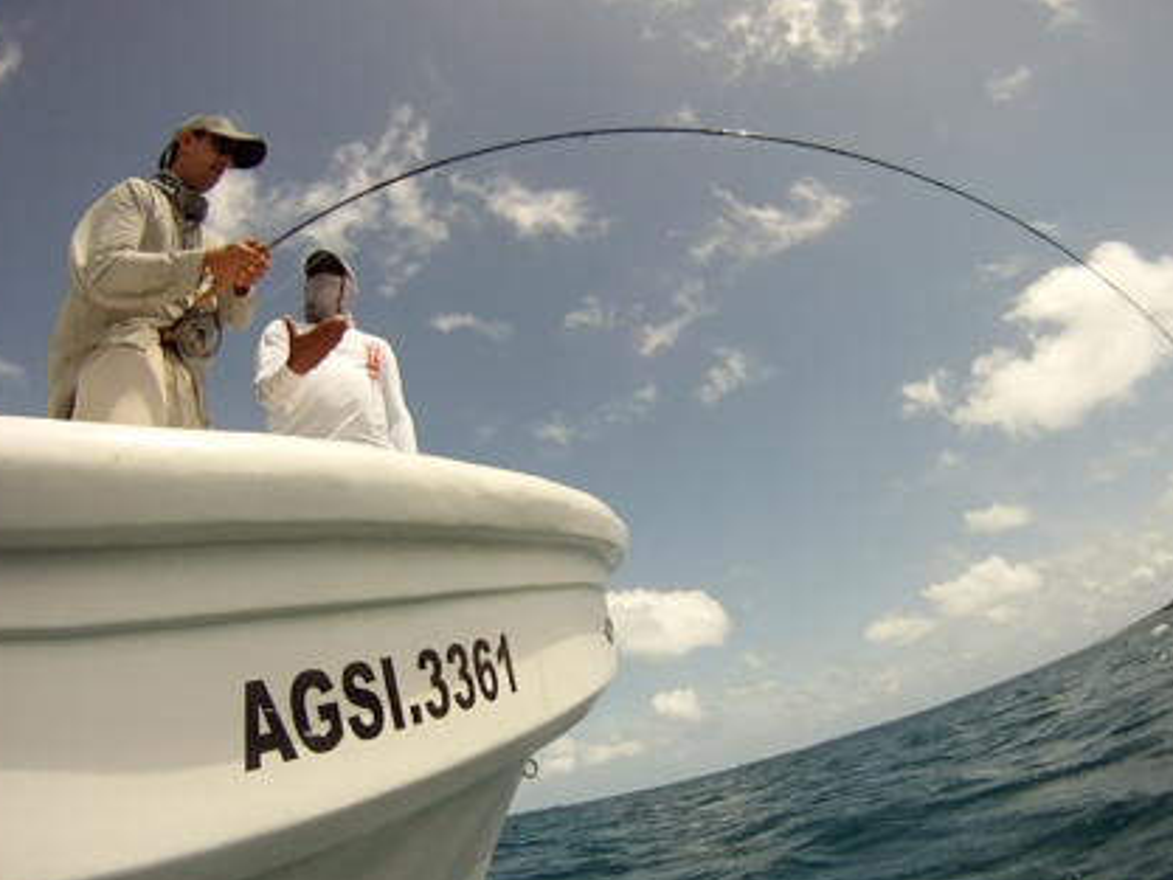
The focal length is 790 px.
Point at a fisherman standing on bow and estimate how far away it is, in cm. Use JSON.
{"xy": [156, 288], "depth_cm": 204.6}
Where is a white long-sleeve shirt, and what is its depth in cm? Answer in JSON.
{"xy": [130, 285], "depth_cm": 202.8}
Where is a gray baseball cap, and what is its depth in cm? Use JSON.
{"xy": [226, 130], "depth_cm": 239.8}
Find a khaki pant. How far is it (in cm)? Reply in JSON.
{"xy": [136, 389], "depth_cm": 209.2}
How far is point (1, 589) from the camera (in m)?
1.090
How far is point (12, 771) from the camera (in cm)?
105.3
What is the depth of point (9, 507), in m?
1.089
